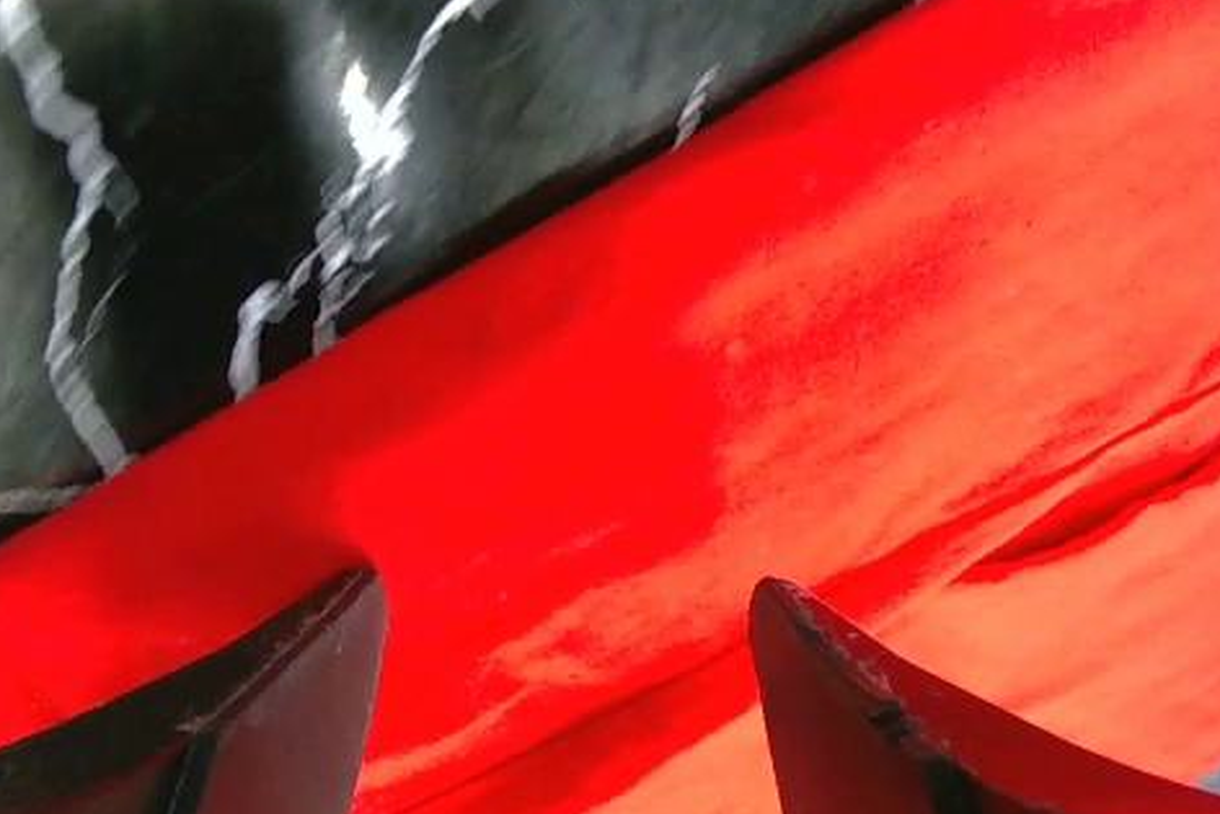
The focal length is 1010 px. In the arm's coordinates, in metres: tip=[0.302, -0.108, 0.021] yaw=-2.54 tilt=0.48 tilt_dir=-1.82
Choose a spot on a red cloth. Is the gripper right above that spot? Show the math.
Red cloth: pixel (991, 337)
Spot straight below the gripper: (547, 584)
Offset right in the picture ~ 0.077 m
Offset up in the picture ~ 0.029 m
Picture right, in the arm's axes = (cos(yaw), sin(yaw)) = (cos(-2.54), sin(-2.54)) = (-0.824, -0.566)
Picture up, in the arm's axes = (-sin(yaw), cos(yaw)) = (0.566, -0.824)
Move = offset right * picture right + offset up * picture up = 0.077 * (-0.824, -0.566) + 0.029 * (0.566, -0.824) = (-0.047, -0.067) m
Goal = tip + move = (0.302, -0.108) + (-0.047, -0.067) = (0.255, -0.175) m
Length of the move = sqrt((-0.047)**2 + (-0.067)**2) = 0.082 m
Lined up (within 0.02 m)? 0.082 >= 0.02, so no
